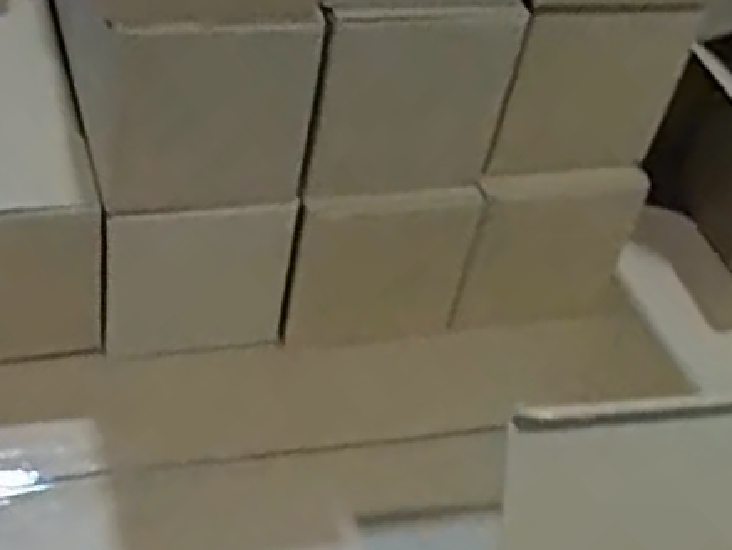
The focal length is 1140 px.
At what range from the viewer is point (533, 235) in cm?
60.2

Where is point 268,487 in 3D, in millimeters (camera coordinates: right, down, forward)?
(-45, 99, 529)

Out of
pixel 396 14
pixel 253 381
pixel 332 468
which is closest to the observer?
pixel 396 14

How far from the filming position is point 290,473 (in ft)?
1.758

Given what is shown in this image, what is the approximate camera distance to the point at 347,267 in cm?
57.9

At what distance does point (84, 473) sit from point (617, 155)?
0.308m

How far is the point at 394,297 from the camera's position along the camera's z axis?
0.602m

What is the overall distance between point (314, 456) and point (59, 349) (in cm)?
13.9

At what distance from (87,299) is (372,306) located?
149 mm

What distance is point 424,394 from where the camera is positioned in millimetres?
643

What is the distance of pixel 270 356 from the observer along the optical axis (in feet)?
1.977

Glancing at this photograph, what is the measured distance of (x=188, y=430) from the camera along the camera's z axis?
616 millimetres

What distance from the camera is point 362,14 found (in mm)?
484

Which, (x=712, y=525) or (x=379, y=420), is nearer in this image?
(x=712, y=525)

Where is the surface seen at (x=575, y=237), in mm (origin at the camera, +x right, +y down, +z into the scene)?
(110, -20, 611)

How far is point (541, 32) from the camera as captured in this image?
52.5cm

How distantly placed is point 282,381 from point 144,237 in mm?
128

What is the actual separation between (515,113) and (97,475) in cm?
26.0

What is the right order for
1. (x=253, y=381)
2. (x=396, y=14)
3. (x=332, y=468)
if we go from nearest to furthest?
(x=396, y=14)
(x=332, y=468)
(x=253, y=381)

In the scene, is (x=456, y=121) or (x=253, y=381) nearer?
(x=456, y=121)

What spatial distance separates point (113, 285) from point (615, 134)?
0.260 metres

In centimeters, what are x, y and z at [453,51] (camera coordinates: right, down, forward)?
(3.8, -9.9, 51.5)

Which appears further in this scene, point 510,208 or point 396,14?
point 510,208
